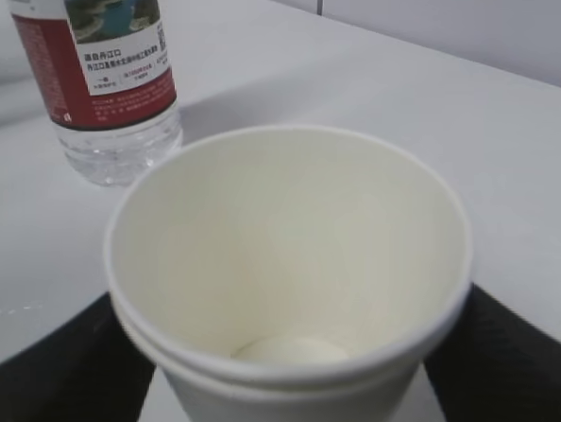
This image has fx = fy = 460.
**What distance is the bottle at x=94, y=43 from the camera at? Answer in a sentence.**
Along the camera's viewing axis, the bottle at x=94, y=43 is 20.0 cm out.

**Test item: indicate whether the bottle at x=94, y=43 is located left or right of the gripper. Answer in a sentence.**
In the photo, the bottle at x=94, y=43 is found to the left of the gripper.

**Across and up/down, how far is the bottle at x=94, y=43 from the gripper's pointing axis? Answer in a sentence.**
The alignment correction needed for the bottle at x=94, y=43 in the end effector's frame is 8.1 cm to the left and 5.0 cm up.

